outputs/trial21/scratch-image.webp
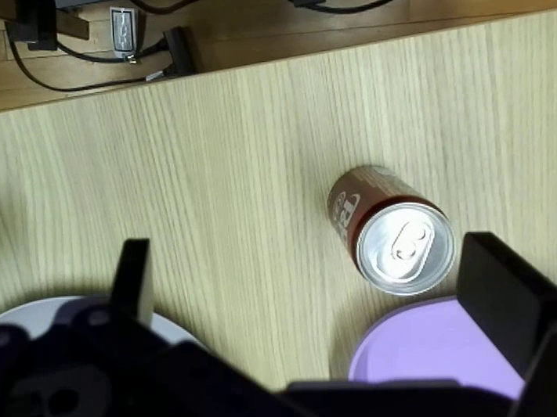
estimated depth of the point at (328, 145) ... 42.5 centimetres
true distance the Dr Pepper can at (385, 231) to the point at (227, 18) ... 93.9 centimetres
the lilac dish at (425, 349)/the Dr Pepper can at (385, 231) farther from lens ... the lilac dish
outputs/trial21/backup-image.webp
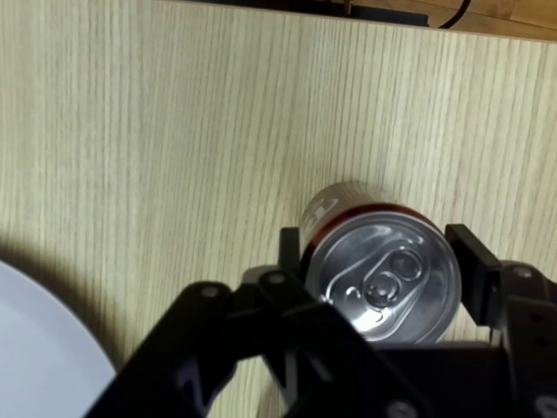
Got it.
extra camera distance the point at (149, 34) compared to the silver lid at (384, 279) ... 9.7 centimetres
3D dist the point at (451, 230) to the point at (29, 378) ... 26.8 centimetres
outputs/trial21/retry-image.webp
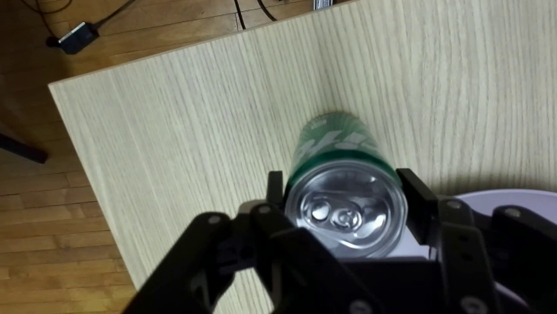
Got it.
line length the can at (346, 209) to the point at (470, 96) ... 15.2 centimetres
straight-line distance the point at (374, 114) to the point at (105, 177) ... 23.5 centimetres
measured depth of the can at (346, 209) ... 14.1 centimetres
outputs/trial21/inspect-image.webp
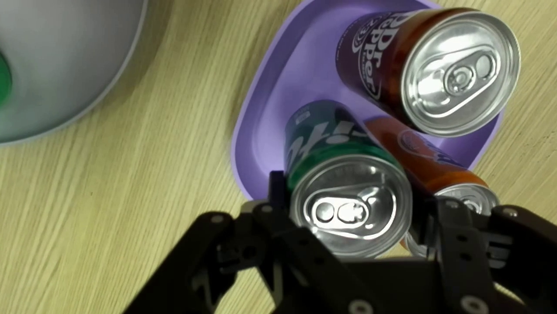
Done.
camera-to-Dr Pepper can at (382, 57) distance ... 15.8 centimetres
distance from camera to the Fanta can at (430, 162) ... 18.6 centimetres
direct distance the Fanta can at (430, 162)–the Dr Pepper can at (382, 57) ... 7.0 centimetres
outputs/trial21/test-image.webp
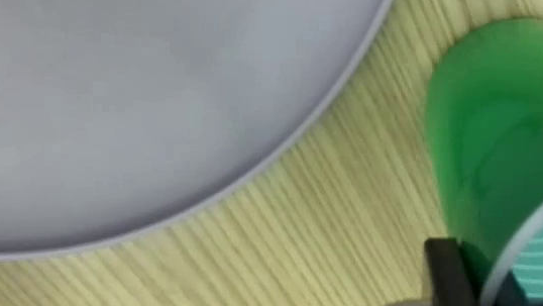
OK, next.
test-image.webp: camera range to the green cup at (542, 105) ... 16.3 centimetres
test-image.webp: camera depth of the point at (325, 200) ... 26.3 centimetres
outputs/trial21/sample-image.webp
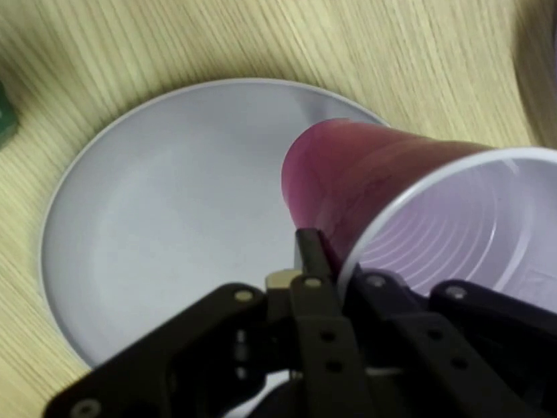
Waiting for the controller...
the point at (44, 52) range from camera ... 26.6 centimetres
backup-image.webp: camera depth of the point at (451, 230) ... 15.6 centimetres
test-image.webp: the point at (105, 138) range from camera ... 24.6 centimetres
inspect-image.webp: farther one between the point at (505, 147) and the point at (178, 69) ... the point at (505, 147)
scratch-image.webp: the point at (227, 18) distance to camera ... 116.7 centimetres
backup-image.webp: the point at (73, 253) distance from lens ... 26.4 centimetres
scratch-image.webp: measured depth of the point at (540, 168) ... 43.9 centimetres
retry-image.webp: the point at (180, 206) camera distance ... 28.3 centimetres
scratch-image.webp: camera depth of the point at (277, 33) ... 117.7 centimetres
